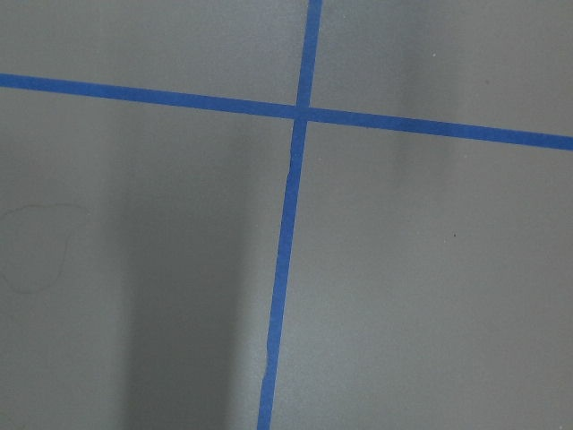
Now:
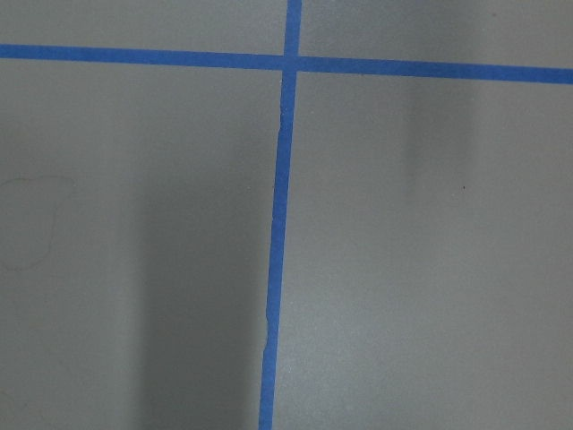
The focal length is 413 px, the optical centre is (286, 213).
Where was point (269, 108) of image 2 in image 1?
[280, 153]
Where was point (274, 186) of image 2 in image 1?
[280, 225]
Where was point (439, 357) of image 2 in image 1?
[425, 390]
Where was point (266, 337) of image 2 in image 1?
[265, 366]
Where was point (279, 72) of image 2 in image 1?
[291, 120]
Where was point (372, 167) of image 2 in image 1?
[371, 213]
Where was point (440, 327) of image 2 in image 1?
[428, 362]
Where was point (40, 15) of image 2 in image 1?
[66, 52]
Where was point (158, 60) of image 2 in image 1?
[177, 102]
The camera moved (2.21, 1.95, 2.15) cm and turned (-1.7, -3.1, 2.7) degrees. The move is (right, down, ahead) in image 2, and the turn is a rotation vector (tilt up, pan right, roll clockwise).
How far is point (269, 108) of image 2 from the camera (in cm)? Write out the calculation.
Same point in image 1: (280, 153)
Lens distortion: small
With the camera's turn undone = (280, 153) rotated by (1.7, 3.1, -2.7) degrees = (299, 140)
Shift in y = 140 - 108 = 32 px
Pixels from centre = 140 - 213 = -73 px
Depth = (focal length * move down - pixels from centre * move ahead) / shift = (413 * 1.95 - (-73) * 2.15) / 32 = (805.35 - (-156.95)) / 32 = 962.3 / 32 = 30.1 cm
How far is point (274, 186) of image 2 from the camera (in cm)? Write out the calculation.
Same point in image 1: (280, 225)
Lens distortion: small
With the camera's turn undone = (280, 225) rotated by (1.7, 3.1, -2.7) degrees = (303, 212)
Shift in x = 303 - 274 = 29 px
Pixels from centre = 303 - 286 = 17 px
Depth = (focal length * move right - pixels from centre * move ahead) / shift = (413 * 2.21 - 17 * 2.15) / 29 = (912.73 - 36.55) / 29 = 876.18 / 29 = 30.2 cm
